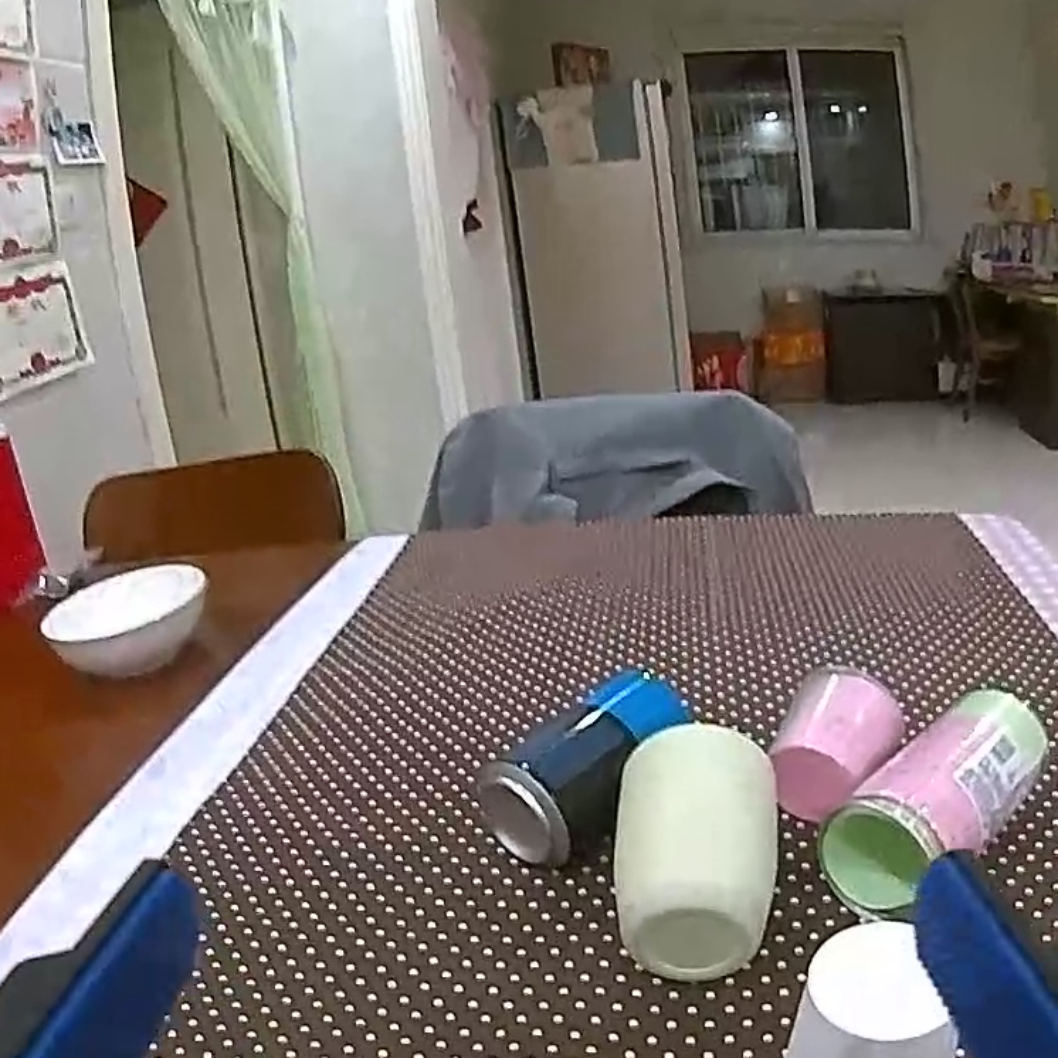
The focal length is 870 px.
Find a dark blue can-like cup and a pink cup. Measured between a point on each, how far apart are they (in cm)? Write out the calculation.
Dark blue can-like cup: at (548, 797), depth ~ 41.5 cm
Pink cup: at (840, 733), depth ~ 43.6 cm
Offset in the image plane ~ 15.5 cm
Depth offset = 43.6 - 41.5 = 2.1 cm
Straight-line distance = sqrt(offset in the image plane**2 + depth offset**2) = sqrt(15.5**2 + 2.1**2) = 15.6 cm
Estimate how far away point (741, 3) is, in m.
4.004
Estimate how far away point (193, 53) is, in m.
1.623
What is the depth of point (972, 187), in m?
4.254
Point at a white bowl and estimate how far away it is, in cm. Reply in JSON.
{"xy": [84, 631], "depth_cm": 73.8}
